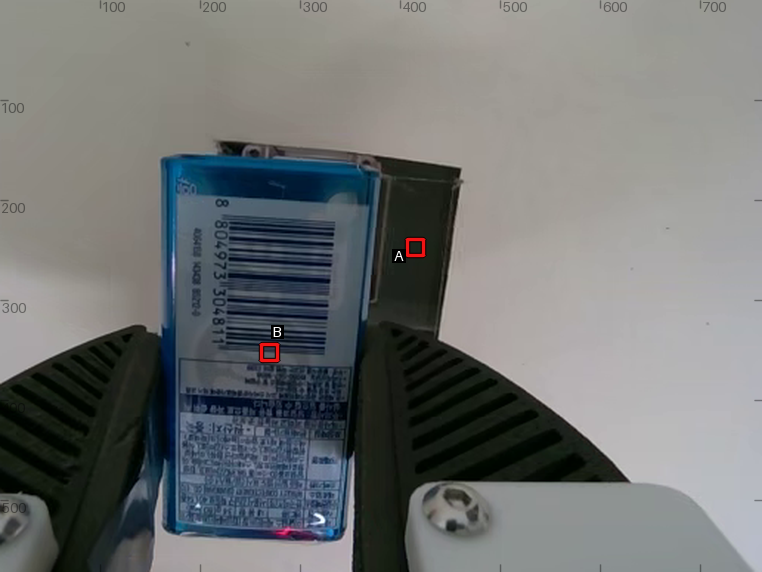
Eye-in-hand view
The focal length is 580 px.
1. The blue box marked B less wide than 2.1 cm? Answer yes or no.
no
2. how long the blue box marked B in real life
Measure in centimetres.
7.7
